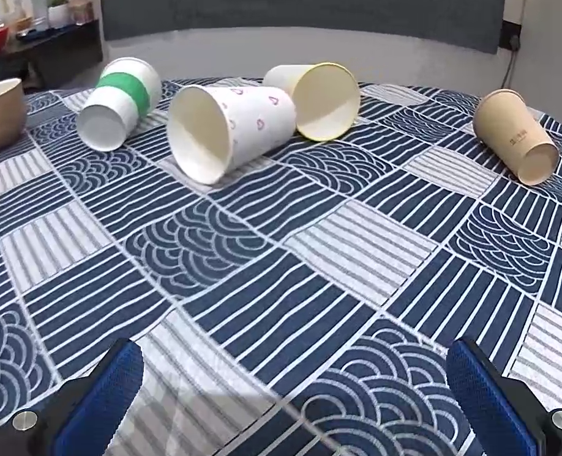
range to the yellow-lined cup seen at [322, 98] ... 32.9 cm.
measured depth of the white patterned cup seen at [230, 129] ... 24.6 cm.
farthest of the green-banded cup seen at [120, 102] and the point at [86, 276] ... The green-banded cup seen at [120, 102].
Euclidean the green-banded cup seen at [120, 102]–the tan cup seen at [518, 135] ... 36.7 cm.
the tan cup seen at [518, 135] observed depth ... 29.2 cm.
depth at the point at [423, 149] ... 34.9 cm.
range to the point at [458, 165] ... 32.4 cm.
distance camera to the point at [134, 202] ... 26.4 cm.
